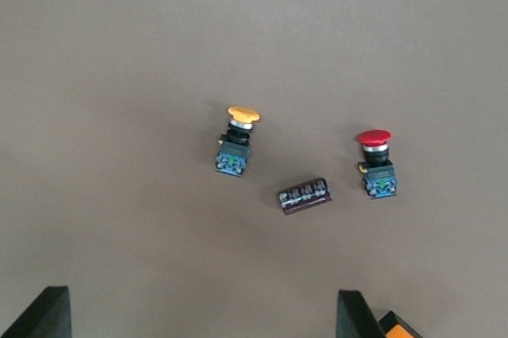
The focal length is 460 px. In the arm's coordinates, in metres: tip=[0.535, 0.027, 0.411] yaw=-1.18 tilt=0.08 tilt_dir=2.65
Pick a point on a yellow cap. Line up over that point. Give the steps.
Yellow cap: at (241, 115)
Going straight down, the gripper lands at: (246, 131)
Gap right in the picture ≈ -0.005 m
Gap up in the picture ≈ 0.019 m
Picture right, in the arm's axes = (cos(yaw), sin(yaw)) = (cos(-1.18), sin(-1.18)) = (0.381, -0.925)
Picture up, in the arm's axes = (-sin(yaw), cos(yaw)) = (0.925, 0.381)
Move = gap right · picture right + gap up · picture up = -0.005 · (0.381, -0.925) + 0.019 · (0.925, 0.381) = (0.016, 0.012) m
Target = tip + move = (0.535, 0.027) + (0.016, 0.012) = (0.551, 0.039) m
Length of the move = √(0.016² + 0.012²) = 0.02000 m
Already lined up (within 0.02 m)? 0.02000 ≥ 0.02, so no
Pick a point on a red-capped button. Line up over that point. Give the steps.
Red-capped button: at (372, 138)
Going straight down, the gripper lands at: (246, 131)
Gap right in the picture ≈ 0.149 m
Gap up in the picture ≈ -0.011 m
Picture right, in the arm's axes = (cos(yaw), sin(yaw)) = (cos(-1.18), sin(-1.18)) = (0.381, -0.925)
Picture up, in the arm's axes = (-sin(yaw), cos(yaw)) = (0.925, 0.381)
Move = gap right · picture right + gap up · picture up = 0.149 · (0.381, -0.925) + (-0.011) · (0.925, 0.381) = (0.047, -0.142) m
Target = tip + move = (0.535, 0.027) + (0.047, -0.142) = (0.582, -0.115) m
Length of the move = √(0.047² + (-0.142)²) = 0.150 m
Already lined up (within 0.02 m)? 0.150 ≥ 0.02, so no
